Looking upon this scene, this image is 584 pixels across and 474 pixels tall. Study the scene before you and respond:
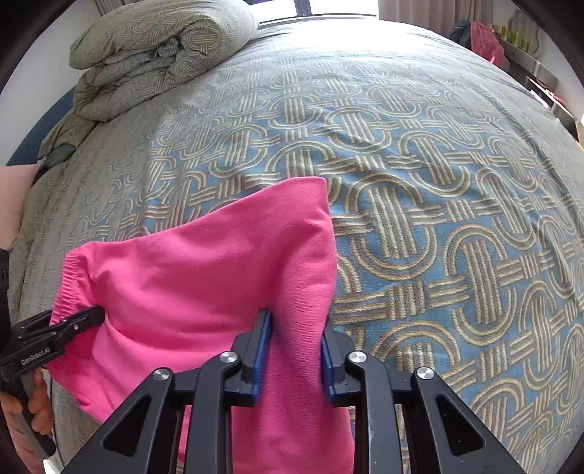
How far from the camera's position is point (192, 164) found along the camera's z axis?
0.623ft

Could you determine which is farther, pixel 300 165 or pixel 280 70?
pixel 280 70

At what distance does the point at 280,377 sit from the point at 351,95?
26.6 cm

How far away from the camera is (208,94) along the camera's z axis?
0.933 ft

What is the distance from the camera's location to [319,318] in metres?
0.10

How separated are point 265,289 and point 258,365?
47 millimetres

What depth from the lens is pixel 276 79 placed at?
0.25 m

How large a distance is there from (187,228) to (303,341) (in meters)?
0.11

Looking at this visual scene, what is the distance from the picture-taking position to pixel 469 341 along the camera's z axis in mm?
92

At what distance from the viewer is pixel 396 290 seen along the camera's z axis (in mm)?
116

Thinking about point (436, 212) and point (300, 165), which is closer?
point (436, 212)

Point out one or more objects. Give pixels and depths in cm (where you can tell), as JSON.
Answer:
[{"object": "pants", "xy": [201, 274], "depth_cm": 12.8}, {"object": "rolled duvet", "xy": [157, 51]}, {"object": "pink pillow", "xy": [15, 197]}]

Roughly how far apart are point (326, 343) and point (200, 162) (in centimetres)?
19.2

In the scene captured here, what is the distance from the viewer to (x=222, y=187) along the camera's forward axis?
16.4 centimetres

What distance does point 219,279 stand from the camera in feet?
0.41

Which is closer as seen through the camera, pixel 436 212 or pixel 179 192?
pixel 436 212

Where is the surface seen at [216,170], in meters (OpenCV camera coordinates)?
(-0.068, -0.073, 0.176)

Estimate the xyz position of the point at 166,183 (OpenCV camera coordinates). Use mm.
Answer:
(-126, -72, 188)
